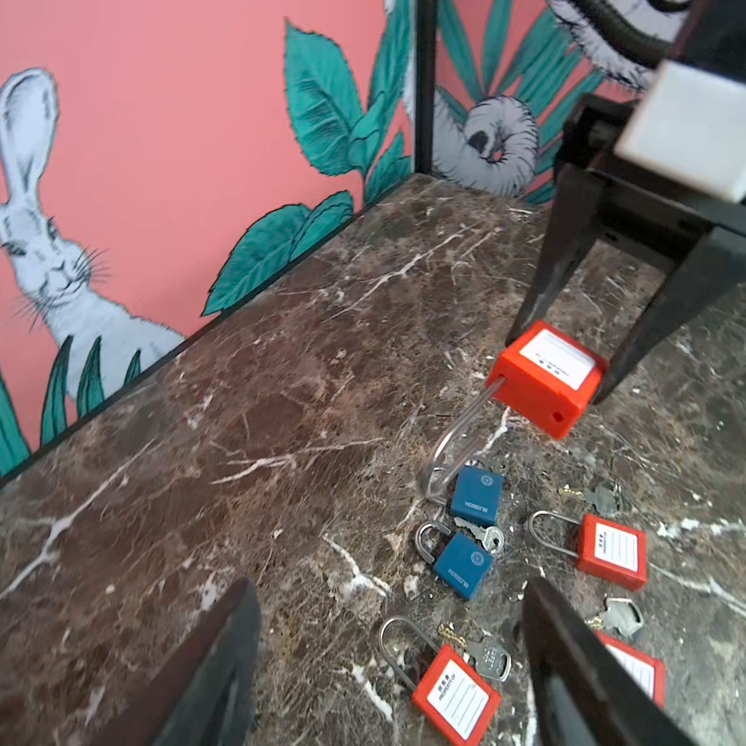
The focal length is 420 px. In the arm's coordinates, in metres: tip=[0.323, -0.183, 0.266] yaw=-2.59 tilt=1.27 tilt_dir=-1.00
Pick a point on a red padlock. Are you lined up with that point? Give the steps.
Red padlock: at (551, 371)
Where the gripper would land if lowered vertically: (413, 743)
Error right in the image ≈ 0.069 m
Error up in the image ≈ 0.090 m
Image right, in the arm's axes = (cos(yaw), sin(yaw)) = (cos(-2.59), sin(-2.59)) = (-0.852, -0.524)
Image up, in the arm's axes = (-sin(yaw), cos(yaw)) = (0.524, -0.852)
Move = error right × image right + error up × image up = 0.069 × (-0.852, -0.524) + 0.090 × (0.524, -0.852) = (-0.012, -0.113) m
Goal = tip + move = (0.323, -0.183) + (-0.012, -0.113) = (0.311, -0.296) m
Length of the move = √((-0.012)² + (-0.113)²) = 0.114 m
Lined up (within 0.02 m)? 0.114 ≥ 0.02, so no
